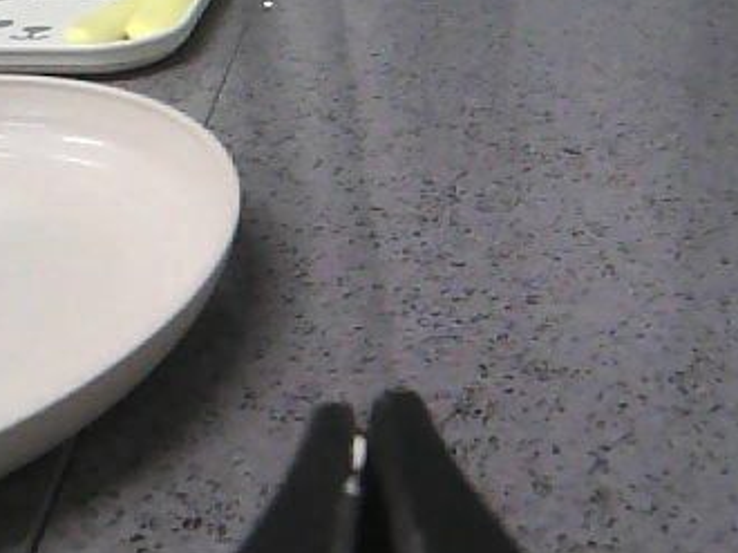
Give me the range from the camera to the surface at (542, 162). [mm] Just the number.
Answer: 352
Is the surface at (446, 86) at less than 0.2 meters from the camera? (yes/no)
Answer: no
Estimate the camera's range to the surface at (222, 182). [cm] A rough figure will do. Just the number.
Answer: 29
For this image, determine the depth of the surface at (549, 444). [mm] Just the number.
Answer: 240
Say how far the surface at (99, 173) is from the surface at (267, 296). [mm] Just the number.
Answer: 77
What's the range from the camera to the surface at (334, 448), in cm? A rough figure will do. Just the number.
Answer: 10
